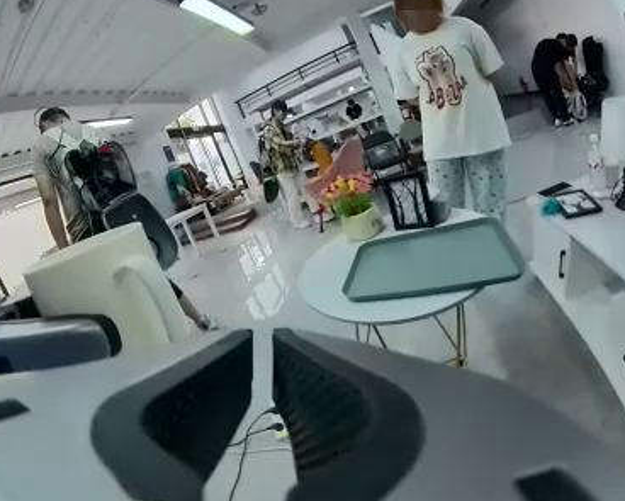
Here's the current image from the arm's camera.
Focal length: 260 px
The spot at (x=223, y=172) closer than the tray at (x=447, y=255)?
[A] Yes
[B] No
B
At what distance from the camera does the spot at (x=230, y=123) appear?
[A] 4 feet
[B] 9 feet
[C] 13 feet
[D] 6 feet
C
Checking: how far is the spot at (x=230, y=123) from the tray at (x=447, y=255)?
[A] 9 feet
[B] 15 feet
B
Camera-to-spot at (x=99, y=29) range?
[A] 4 feet
[B] 2 feet
A
Tell me the distance from the camera to the spot at (x=292, y=99).
[A] 12 feet
[B] 23 feet
A
Tell me how far it is between the spot at (x=223, y=172) and the spot at (x=377, y=143).
[A] 2 feet
[B] 4 feet
[C] 9 feet
C
